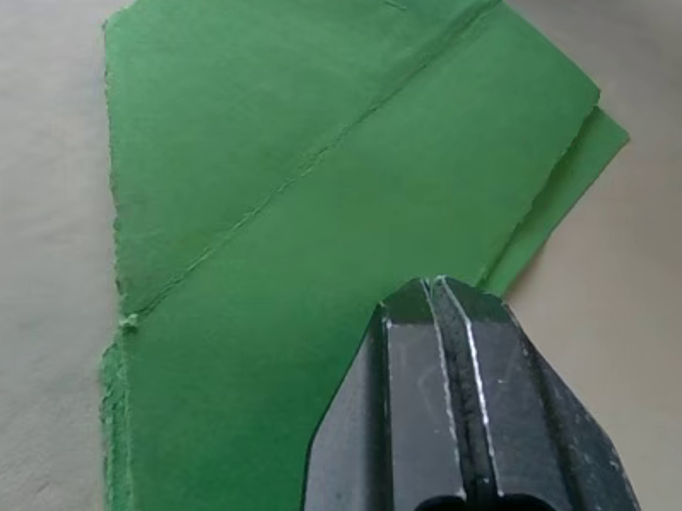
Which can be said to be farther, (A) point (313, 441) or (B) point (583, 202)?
(B) point (583, 202)

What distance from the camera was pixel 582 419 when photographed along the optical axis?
66mm

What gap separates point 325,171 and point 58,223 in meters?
0.042

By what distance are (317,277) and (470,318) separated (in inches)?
1.24

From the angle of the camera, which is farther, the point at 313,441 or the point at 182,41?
the point at 182,41

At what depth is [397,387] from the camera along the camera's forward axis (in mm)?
66

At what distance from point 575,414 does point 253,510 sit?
0.133ft

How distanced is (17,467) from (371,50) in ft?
0.297

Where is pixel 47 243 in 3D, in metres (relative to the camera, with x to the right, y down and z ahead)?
(-0.044, -0.002, 0.103)

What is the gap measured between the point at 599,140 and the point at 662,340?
0.045m

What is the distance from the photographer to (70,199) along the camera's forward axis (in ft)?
0.351

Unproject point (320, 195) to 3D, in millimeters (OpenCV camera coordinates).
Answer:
(-3, -10, 108)

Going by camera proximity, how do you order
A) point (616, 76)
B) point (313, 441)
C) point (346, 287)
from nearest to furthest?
point (313, 441), point (346, 287), point (616, 76)

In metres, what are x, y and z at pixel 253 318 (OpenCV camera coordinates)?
(-0.012, 0.009, 0.095)

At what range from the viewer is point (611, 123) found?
0.471ft

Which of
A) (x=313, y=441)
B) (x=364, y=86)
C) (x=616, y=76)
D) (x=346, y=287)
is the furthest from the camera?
(x=616, y=76)

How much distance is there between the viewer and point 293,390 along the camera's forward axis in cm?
9.1

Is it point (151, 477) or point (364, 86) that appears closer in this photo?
point (151, 477)

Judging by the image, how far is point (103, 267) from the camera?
0.101 meters

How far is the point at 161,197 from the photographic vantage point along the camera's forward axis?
10.4 centimetres

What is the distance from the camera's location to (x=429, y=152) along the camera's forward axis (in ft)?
0.389

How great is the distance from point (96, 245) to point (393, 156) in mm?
50

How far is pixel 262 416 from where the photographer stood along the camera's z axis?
0.089 meters
